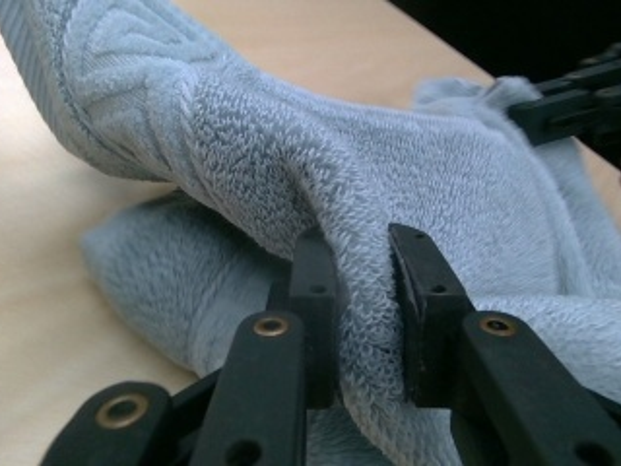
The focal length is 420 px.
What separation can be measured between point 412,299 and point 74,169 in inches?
6.44

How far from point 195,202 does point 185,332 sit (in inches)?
2.26

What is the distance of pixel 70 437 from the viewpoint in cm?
5.2

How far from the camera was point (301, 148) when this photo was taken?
0.098 metres

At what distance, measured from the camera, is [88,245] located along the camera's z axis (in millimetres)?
144

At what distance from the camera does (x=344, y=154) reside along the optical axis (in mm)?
98

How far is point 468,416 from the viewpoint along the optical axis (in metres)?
0.069

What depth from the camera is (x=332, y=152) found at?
0.320 feet

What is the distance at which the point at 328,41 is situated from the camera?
39.1 centimetres

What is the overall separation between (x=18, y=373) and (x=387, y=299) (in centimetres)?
11.3

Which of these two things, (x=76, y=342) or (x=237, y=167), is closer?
(x=237, y=167)

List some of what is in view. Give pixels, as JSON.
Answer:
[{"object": "towel", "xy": [375, 195]}]

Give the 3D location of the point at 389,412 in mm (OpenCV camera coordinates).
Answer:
(15, 35, 81)

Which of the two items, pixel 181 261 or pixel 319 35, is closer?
pixel 181 261

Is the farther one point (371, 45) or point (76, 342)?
point (371, 45)

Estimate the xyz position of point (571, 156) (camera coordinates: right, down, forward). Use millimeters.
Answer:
(135, -40, 213)

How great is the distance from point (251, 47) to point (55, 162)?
194 mm

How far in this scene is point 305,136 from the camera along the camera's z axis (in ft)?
0.323
